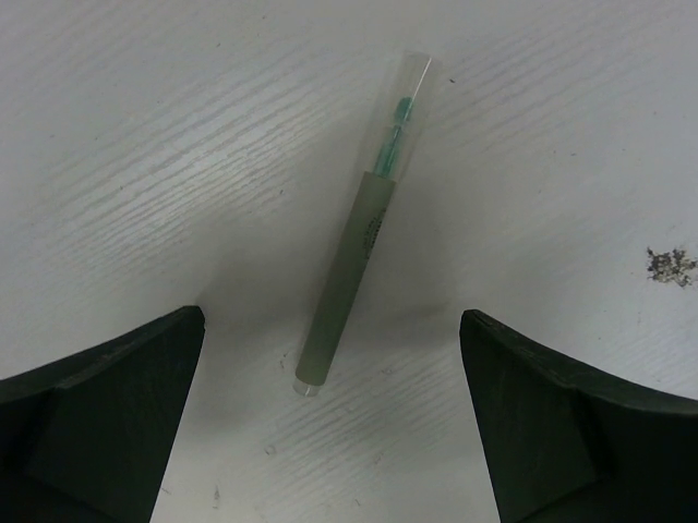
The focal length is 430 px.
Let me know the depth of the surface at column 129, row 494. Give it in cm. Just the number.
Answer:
10.0
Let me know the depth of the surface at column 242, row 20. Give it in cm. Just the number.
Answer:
12.8
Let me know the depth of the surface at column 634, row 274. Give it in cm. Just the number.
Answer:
15.7
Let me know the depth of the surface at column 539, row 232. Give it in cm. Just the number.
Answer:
15.0
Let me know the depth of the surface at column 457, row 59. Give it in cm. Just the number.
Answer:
13.5
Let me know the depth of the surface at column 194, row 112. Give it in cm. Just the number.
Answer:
13.4
